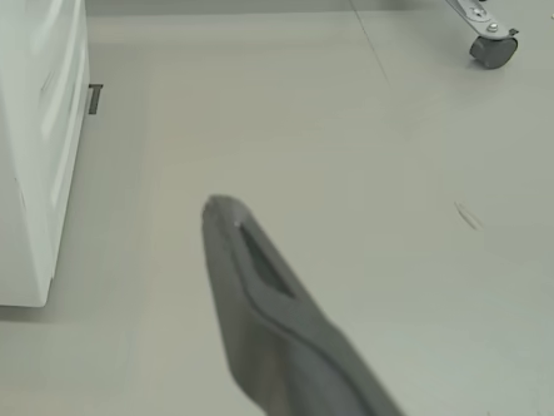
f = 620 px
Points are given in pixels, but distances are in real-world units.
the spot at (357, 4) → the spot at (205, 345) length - 72.4 cm.
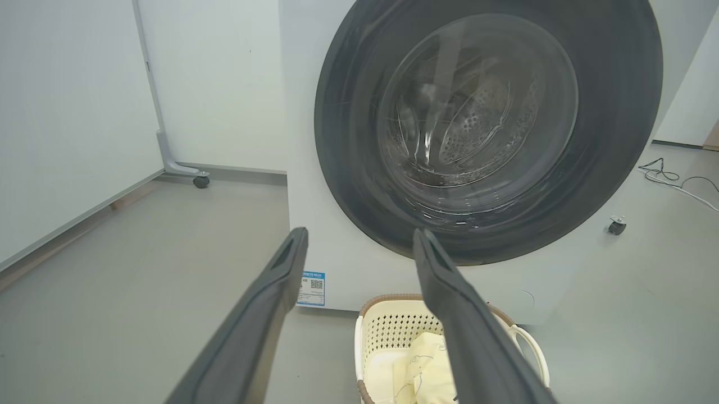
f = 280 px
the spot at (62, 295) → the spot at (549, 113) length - 107.6 cm.
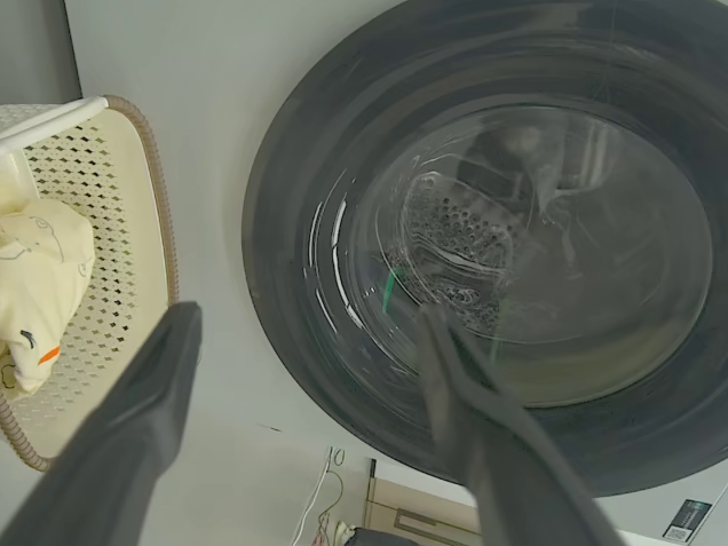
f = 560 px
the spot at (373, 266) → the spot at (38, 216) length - 30.5 cm.
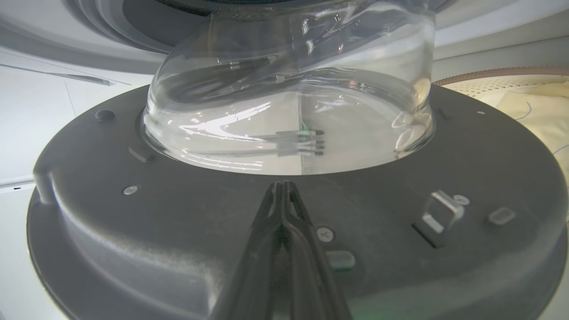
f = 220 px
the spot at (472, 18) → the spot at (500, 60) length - 14.9 cm.
